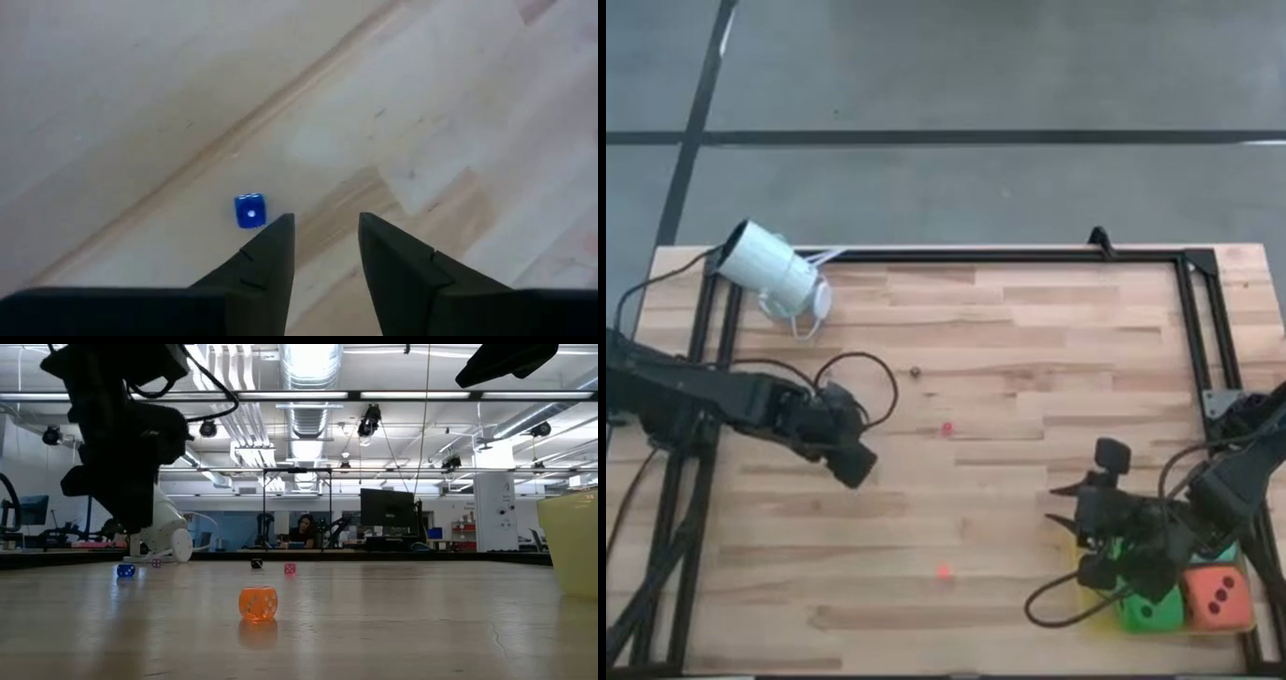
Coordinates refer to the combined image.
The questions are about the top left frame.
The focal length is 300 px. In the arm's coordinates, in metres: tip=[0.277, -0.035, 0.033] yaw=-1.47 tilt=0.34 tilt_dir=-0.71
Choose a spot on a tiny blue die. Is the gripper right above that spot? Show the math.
Tiny blue die: at (249, 212)
Spot straight below the gripper: (297, 196)
Gap right in the picture ≈ -0.025 m
Gap up in the picture ≈ -0.003 m
Picture right, in the arm's axes = (cos(yaw), sin(yaw)) = (cos(-1.47), sin(-1.47)) = (0.101, -0.995)
Picture up, in the arm's axes = (-sin(yaw), cos(yaw)) = (0.995, 0.101)
Move = gap right × picture right + gap up × picture up = -0.025 × (0.101, -0.995) + (-0.003) × (0.995, 0.101) = (-0.006, 0.025) m
Goal = tip + move = (0.277, -0.035) + (-0.006, 0.025) = (0.271, -0.010) m
Length of the move = √((-0.006)² + 0.025²) = 0.026 m
Lined up (within 0.02 m)? 0.026 ≥ 0.02, so no
